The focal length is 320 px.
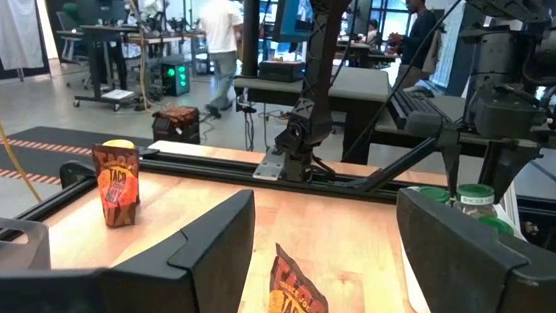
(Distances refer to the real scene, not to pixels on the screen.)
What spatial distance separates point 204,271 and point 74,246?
0.497m

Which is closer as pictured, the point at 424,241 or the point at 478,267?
the point at 478,267

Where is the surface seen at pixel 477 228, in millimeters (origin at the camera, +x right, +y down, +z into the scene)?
(46, 17, 73)

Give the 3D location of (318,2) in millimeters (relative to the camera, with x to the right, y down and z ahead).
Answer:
(65, -246, 508)

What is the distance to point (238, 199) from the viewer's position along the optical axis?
0.316 ft

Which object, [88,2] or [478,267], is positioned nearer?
[478,267]

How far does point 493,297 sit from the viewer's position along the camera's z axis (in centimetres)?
6.0

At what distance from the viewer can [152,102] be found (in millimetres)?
4702

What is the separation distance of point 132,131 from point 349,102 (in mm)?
3317

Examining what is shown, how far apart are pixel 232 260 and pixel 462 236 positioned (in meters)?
0.054

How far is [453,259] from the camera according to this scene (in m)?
0.072

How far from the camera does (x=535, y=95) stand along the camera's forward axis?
0.360 metres

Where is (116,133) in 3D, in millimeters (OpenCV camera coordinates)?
(-1758, -253, 3601)

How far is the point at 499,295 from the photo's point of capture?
0.059 metres

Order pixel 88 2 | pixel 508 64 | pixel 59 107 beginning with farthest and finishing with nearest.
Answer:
1. pixel 59 107
2. pixel 88 2
3. pixel 508 64

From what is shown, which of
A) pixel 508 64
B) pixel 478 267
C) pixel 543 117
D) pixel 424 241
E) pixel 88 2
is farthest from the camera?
pixel 88 2

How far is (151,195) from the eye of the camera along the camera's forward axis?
0.608 m

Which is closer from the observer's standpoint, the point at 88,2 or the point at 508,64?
the point at 508,64

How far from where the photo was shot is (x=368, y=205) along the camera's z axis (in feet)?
2.008

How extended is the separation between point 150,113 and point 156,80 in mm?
789

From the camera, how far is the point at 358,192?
0.628 m

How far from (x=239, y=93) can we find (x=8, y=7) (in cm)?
607.7

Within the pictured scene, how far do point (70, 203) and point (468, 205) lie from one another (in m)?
0.614
